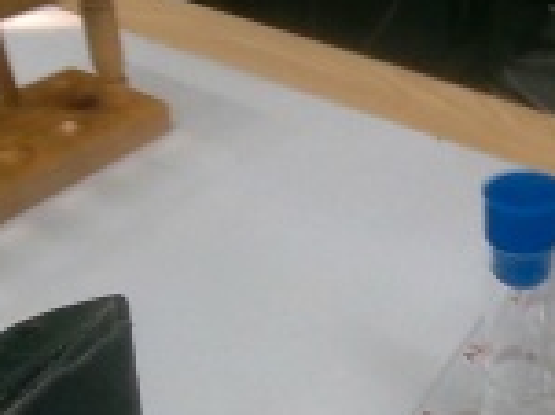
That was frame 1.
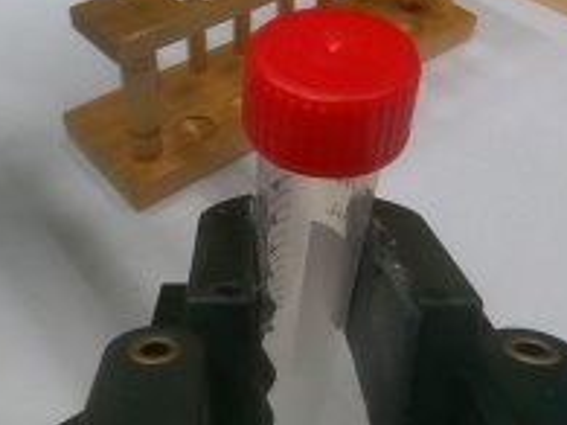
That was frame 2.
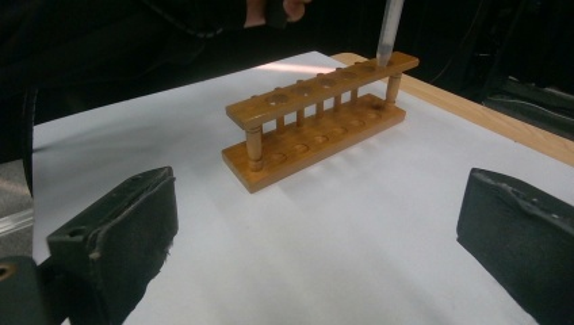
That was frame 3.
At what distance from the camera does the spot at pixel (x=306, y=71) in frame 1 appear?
Approx. 0.521 metres.
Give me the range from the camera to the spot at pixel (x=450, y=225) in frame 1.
Approx. 0.339 metres.
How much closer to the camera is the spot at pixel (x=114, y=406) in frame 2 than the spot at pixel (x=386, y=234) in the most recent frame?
0.199 metres.
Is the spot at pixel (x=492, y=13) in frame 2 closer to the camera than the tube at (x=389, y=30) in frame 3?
No.
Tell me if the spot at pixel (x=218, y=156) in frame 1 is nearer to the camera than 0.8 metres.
Yes.
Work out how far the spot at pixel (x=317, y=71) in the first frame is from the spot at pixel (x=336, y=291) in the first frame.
Approx. 0.243 metres.
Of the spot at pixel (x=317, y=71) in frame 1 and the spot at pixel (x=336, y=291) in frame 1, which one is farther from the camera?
The spot at pixel (x=317, y=71) in frame 1.
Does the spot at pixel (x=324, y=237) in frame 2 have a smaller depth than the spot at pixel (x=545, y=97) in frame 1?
Yes.
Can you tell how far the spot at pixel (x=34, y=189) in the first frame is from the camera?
Approx. 0.365 metres.
